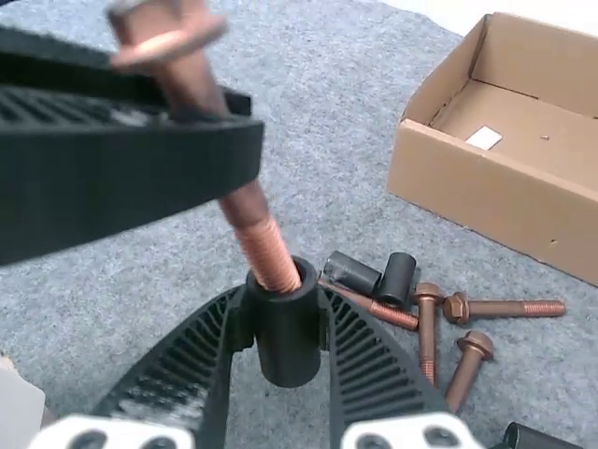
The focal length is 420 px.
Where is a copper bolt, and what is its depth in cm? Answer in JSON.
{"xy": [460, 309], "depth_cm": 25.2}
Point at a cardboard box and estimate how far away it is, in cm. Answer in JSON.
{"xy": [480, 154], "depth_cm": 25.8}
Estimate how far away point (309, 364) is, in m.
0.13
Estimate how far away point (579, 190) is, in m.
0.24
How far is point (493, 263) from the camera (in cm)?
29.0
